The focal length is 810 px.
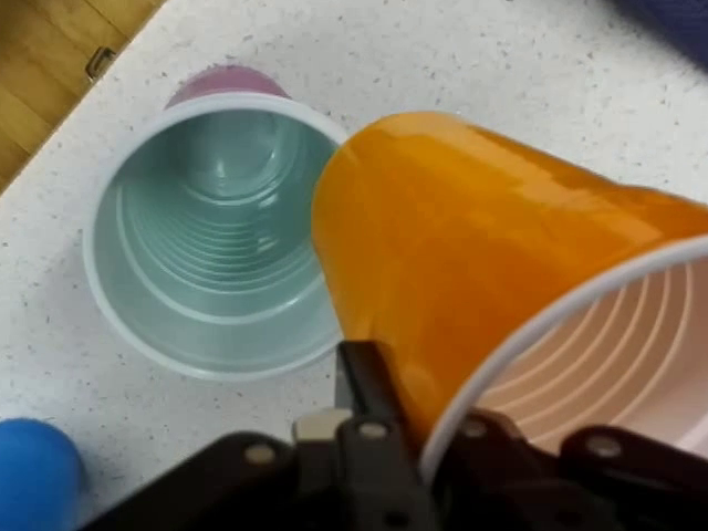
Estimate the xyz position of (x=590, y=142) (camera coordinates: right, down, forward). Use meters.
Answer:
(0.102, -0.054, 0.384)

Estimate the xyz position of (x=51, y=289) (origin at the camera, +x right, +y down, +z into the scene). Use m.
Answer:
(-0.144, 0.011, 0.372)

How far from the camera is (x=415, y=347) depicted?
143 mm

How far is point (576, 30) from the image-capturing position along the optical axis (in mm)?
363

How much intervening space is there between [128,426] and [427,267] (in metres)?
0.302

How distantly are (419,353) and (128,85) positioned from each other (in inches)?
9.60

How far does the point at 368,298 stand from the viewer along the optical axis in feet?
0.558

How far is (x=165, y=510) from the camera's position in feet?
0.339

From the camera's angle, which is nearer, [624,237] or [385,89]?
[624,237]

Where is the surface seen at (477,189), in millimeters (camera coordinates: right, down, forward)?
(23, -14, 161)

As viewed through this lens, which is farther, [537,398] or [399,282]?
[537,398]

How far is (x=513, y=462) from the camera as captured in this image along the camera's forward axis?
0.400 ft

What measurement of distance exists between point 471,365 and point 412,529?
0.118ft

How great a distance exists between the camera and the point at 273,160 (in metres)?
0.362

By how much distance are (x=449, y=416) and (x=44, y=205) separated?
27.9 cm

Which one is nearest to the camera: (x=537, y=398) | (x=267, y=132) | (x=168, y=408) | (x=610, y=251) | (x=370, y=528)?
(x=370, y=528)

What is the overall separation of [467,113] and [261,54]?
3.67 inches

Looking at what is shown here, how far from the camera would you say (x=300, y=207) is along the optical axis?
354 millimetres

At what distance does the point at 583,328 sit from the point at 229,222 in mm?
181

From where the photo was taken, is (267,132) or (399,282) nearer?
(399,282)

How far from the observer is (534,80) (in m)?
0.369

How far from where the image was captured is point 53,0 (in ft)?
3.690

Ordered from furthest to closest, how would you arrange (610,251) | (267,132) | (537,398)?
1. (267,132)
2. (537,398)
3. (610,251)
